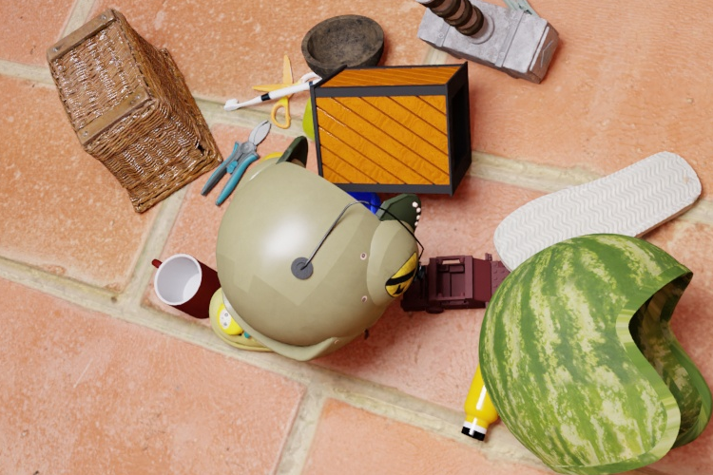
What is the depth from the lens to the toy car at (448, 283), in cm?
110.4
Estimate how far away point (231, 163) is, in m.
1.29
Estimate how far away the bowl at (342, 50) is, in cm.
127.8
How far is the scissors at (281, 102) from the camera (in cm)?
132.2
